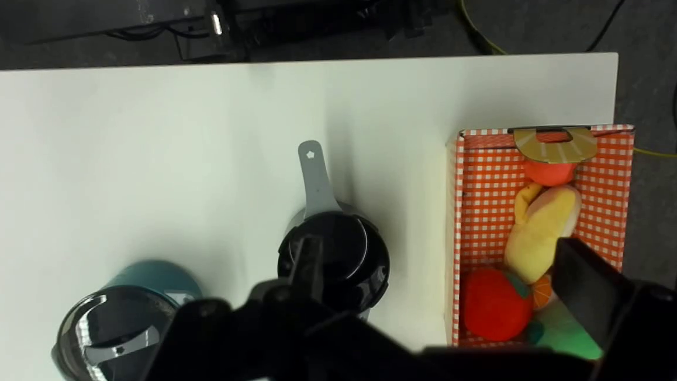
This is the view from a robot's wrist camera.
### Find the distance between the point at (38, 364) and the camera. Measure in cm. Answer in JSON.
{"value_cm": 51.5}

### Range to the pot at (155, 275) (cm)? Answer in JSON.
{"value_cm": 46.0}

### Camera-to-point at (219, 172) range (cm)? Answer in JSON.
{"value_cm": 49.2}

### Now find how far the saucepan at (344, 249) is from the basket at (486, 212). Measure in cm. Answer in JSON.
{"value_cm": 20.5}

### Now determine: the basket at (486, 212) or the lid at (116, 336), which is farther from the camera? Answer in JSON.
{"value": "basket"}

